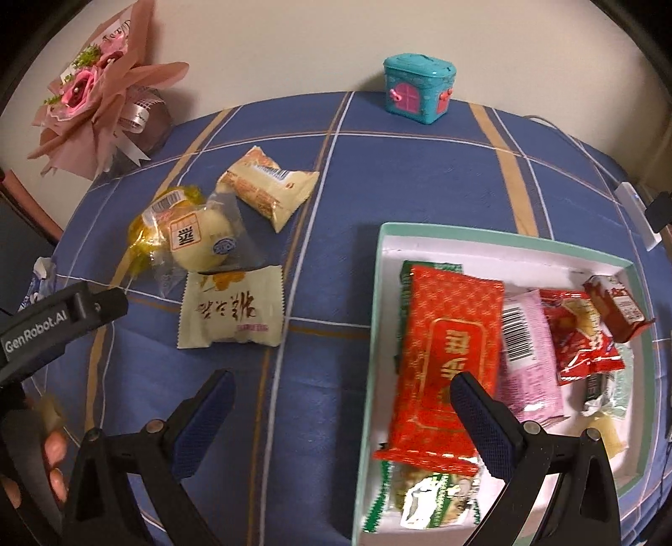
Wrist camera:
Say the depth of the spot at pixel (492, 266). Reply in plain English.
0.181 meters.
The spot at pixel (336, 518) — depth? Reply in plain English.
It's roughly 0.124 meters from the lens.
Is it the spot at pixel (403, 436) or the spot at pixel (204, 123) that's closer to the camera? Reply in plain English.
Should be the spot at pixel (403, 436).
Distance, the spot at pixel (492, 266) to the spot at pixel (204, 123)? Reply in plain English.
Roughly 0.501 meters in a straight line.
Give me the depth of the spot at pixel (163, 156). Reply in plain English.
Around 0.325 meters.
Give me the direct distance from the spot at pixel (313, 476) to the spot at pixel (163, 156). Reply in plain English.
Looks like 0.502 meters.
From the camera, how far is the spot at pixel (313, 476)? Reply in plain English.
That's 0.138 meters.
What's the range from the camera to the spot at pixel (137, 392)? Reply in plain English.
The camera is 0.170 meters from the spot at pixel (137, 392).
